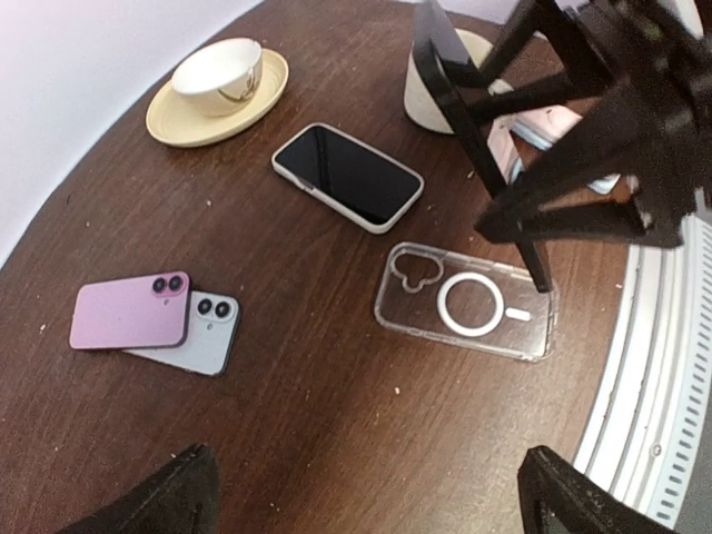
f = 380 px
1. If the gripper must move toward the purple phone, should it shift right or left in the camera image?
left
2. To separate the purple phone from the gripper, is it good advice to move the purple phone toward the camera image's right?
no
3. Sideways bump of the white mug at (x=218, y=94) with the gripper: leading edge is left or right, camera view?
left
